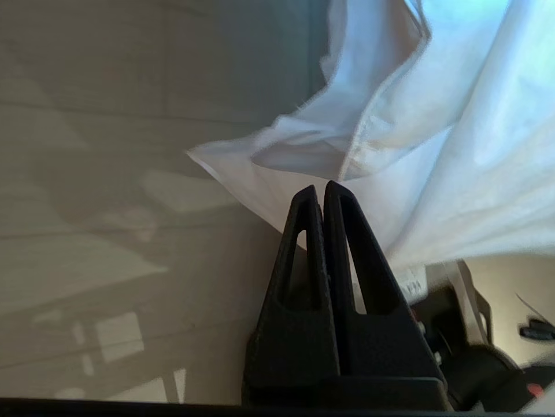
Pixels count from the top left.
**Question:** How far is the wood-look floor seen at (x=62, y=203) to the surface at (x=243, y=39)?
**Answer:** The distance separating the wood-look floor seen at (x=62, y=203) and the surface at (x=243, y=39) is roughly 481 millimetres.

**Question:** For this image, determine the depth of the wood-look floor seen at (x=62, y=203).
**Answer:** In this image, the depth of the wood-look floor seen at (x=62, y=203) is roughly 646 millimetres.

**Question:** From the camera, how far is the surface at (x=29, y=371)?
**Answer:** The surface at (x=29, y=371) appears at a camera distance of 642 millimetres.

**Question:** Taking depth into account, what's the distance between the surface at (x=88, y=290) and the surface at (x=461, y=327)?
**Answer:** The surface at (x=88, y=290) and the surface at (x=461, y=327) are 726 millimetres apart.

**Question:** What's the depth to the surface at (x=299, y=20)?
**Answer:** The distance from the camera to the surface at (x=299, y=20) is 859 millimetres.

**Question:** Depth of the surface at (x=461, y=327) from the viewer?
**Answer:** Along the camera's viewing axis, the surface at (x=461, y=327) is 749 millimetres out.

**Question:** distance camera the surface at (x=88, y=290)
**Answer:** In camera coordinates, the surface at (x=88, y=290) has a depth of 677 millimetres.

